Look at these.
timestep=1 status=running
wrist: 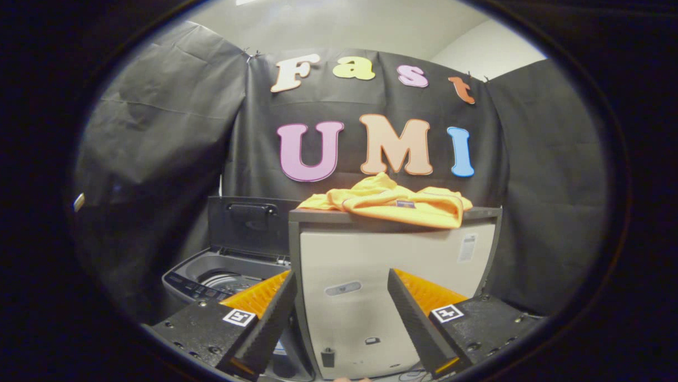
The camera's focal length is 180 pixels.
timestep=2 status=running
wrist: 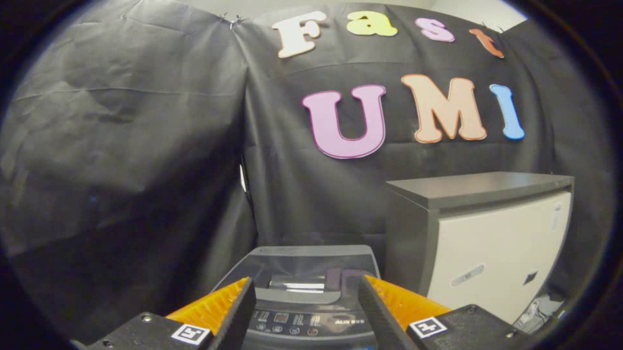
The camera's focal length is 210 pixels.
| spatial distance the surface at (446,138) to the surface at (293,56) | 24 inches |
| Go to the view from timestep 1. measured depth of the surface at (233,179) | 28 inches |
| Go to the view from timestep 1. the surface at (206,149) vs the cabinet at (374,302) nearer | The cabinet at (374,302) |
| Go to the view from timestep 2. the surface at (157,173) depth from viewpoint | 15 inches |
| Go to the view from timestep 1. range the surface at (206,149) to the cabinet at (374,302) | 31 inches |
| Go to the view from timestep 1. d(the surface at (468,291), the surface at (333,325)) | 11 inches |
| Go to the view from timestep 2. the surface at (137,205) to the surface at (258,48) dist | 29 inches |
